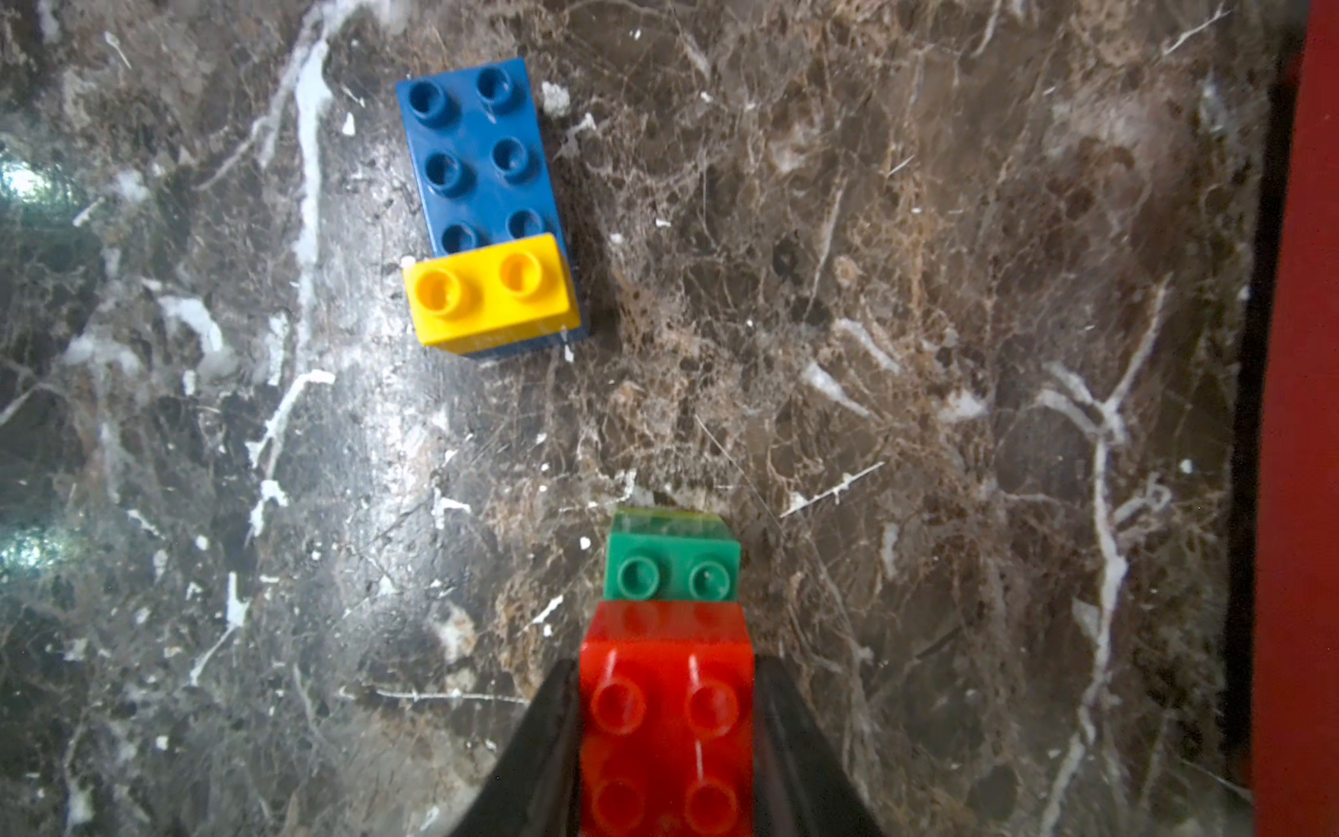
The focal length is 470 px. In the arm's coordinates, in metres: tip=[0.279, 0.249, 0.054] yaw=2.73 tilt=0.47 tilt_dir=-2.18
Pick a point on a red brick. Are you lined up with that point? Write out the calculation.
Red brick: pixel (666, 732)
Where the gripper would land: (670, 683)
Gap right in the image ≈ -0.002 m
Gap up in the image ≈ -0.002 m
Image right, in the arm's axes = (cos(yaw), sin(yaw)) = (cos(2.73), sin(2.73)) = (-0.916, 0.400)
Image up, in the arm's axes = (-sin(yaw), cos(yaw)) = (-0.400, -0.916)
Move = gap right × image right + gap up × image up = -0.002 × (-0.916, 0.400) + (-0.002) × (-0.400, -0.916) = (0.003, 0.001) m
Target = tip + move = (0.279, 0.249) + (0.003, 0.001) = (0.282, 0.250) m
Length of the move = √(0.003² + 0.001²) = 0.003 m
Lined up (within 0.02 m)? 0.003 < 0.02, so yes
